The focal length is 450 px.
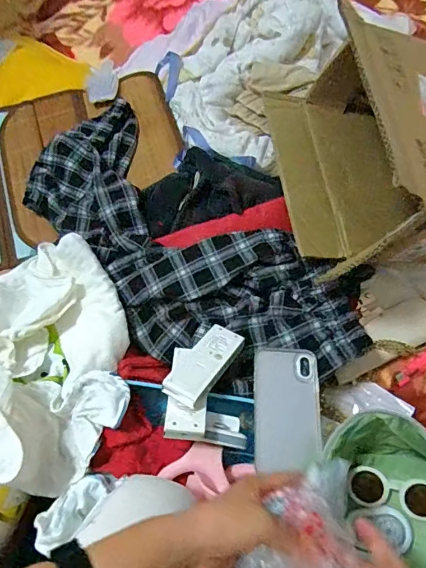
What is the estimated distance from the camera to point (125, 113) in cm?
79.6

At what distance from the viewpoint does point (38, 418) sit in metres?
0.534

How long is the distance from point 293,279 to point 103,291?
25.8cm

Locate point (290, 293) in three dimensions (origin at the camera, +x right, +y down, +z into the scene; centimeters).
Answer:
(10.4, 1.2, 60.5)

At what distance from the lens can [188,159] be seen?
677 millimetres

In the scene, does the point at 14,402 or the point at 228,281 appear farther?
the point at 228,281

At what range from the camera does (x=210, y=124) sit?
734 millimetres

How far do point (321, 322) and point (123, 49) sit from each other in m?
0.714

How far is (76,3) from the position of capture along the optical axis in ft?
3.315

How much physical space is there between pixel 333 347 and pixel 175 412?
223mm

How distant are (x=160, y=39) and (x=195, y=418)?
714 millimetres

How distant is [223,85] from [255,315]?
16.12 inches

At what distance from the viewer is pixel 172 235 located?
645mm

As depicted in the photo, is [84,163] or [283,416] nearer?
[283,416]

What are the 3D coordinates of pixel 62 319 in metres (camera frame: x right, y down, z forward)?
(-0.207, 0.049, 0.622)

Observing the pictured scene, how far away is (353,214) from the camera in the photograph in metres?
0.663

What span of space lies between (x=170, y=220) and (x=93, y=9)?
0.649 metres

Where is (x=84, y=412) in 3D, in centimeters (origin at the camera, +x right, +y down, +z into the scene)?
(-15.0, 15.0, 52.5)

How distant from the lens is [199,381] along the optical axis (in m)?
0.515

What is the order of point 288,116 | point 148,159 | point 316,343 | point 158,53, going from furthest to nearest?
point 158,53 → point 148,159 → point 288,116 → point 316,343

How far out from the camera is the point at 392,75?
57.2 cm

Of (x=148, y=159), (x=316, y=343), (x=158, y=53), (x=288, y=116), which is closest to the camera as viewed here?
(x=316, y=343)
